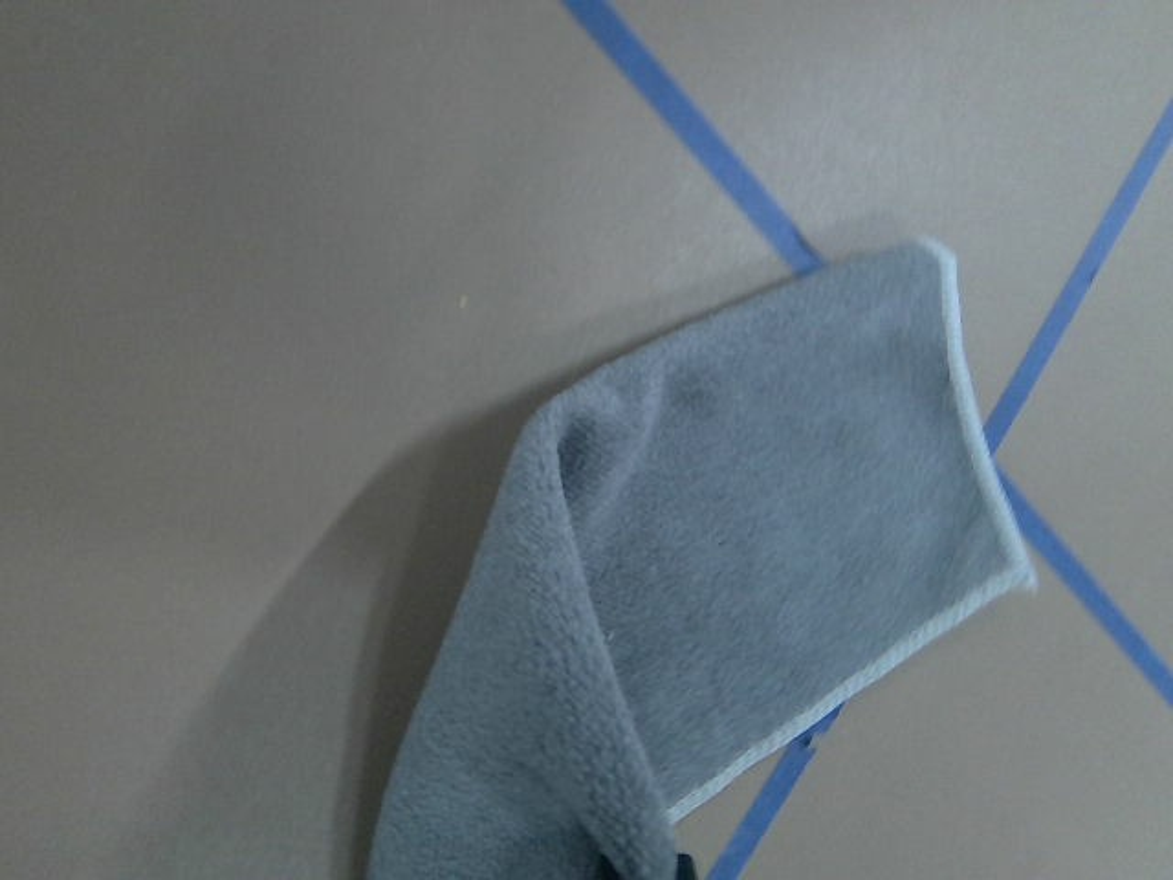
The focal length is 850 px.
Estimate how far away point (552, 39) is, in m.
0.216
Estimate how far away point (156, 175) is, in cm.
18.2
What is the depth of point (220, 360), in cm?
18.9
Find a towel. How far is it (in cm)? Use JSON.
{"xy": [746, 514], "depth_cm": 24.1}
